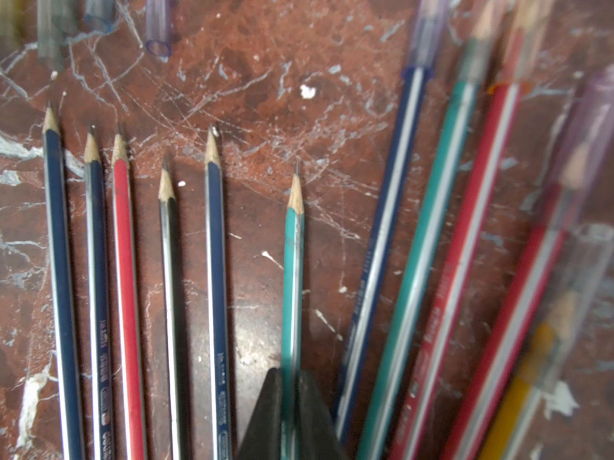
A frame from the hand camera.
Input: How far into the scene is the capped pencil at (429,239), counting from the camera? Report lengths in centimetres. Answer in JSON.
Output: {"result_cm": 9}
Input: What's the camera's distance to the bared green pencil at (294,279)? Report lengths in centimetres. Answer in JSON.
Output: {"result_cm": 9}
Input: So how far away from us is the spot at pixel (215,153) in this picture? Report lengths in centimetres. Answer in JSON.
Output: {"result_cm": 10}
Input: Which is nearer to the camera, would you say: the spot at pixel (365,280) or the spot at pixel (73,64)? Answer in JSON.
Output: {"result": "spot at pixel (365,280)"}
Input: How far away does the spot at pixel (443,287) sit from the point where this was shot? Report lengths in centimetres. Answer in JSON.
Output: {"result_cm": 9}
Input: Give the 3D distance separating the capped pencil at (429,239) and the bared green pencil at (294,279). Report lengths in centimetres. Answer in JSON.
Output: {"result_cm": 5}
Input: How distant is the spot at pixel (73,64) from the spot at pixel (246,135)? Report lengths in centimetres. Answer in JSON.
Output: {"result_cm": 11}
